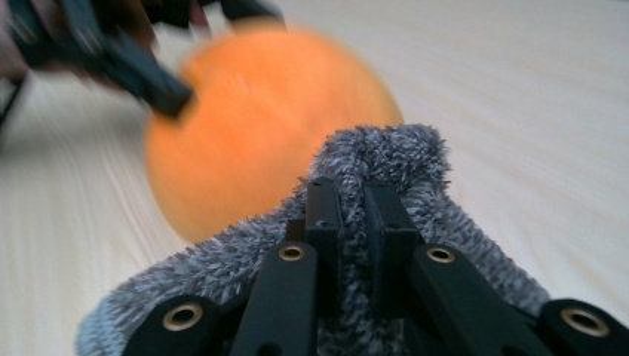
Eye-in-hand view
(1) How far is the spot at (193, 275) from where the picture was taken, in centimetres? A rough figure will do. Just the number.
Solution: 8
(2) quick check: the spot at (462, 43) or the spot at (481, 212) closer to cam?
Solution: spot at (481, 212)
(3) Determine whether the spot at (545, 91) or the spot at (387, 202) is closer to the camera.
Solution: spot at (387, 202)
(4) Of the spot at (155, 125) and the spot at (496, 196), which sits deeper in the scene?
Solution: spot at (496, 196)
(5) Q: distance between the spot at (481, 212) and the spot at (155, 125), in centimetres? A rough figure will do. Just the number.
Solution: 17
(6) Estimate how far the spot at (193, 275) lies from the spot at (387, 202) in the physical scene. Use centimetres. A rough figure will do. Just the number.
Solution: 5
